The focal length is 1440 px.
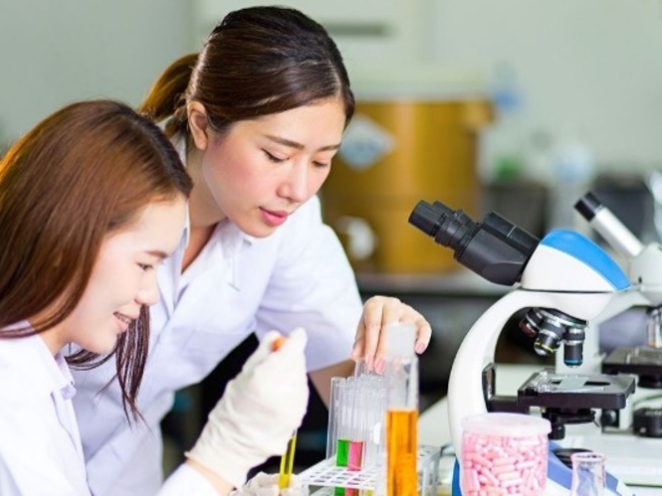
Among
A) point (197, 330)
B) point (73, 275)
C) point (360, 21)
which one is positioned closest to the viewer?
point (73, 275)

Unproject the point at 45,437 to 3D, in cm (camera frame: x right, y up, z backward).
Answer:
(-28, -19, -141)

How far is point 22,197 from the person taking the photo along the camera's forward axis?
1.42 m

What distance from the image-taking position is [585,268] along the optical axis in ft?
5.09

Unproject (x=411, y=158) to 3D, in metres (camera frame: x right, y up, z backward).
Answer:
(0.23, 0.25, -4.11)

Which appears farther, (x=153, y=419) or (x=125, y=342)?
(x=153, y=419)

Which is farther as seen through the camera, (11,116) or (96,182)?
(11,116)

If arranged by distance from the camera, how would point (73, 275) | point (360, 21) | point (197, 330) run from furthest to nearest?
point (360, 21) > point (197, 330) > point (73, 275)

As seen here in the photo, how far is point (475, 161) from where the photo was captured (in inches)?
167

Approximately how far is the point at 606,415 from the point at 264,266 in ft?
1.71

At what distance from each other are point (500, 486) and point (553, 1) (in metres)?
4.09

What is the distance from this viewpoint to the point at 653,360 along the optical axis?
6.89ft

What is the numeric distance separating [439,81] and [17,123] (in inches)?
90.1

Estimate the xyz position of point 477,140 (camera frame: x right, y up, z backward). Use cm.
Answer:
(43, 32, -428)

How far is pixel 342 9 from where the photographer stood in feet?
16.7

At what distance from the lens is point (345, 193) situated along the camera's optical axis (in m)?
4.15

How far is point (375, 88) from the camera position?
4154 millimetres

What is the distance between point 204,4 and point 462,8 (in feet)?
3.20

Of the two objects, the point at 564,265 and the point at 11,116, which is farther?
the point at 11,116

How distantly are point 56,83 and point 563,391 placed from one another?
4.42 m

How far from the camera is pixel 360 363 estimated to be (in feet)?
5.72

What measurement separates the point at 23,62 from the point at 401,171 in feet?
7.51

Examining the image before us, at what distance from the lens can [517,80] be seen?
5343mm
